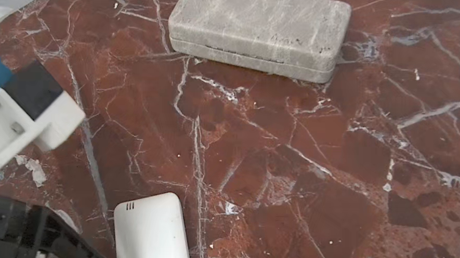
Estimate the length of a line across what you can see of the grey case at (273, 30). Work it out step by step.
True size ≈ 15.9 cm
Opposite edges: (174, 8), (341, 45)
Apparent size = sqrt((341 - 174)^2 + (45 - 8)^2) = 171 px
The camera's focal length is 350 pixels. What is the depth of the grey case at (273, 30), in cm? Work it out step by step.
Depth = focal length * true size / apparent size = 350 * 15.9 / 171 = 32.5 cm
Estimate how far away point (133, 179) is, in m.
0.311
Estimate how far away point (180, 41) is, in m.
0.353
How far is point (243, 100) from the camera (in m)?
0.329
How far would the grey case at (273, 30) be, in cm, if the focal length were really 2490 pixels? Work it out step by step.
Depth = focal length * true size / apparent size = 2490 * 15.9 / 171 = 231.5 cm
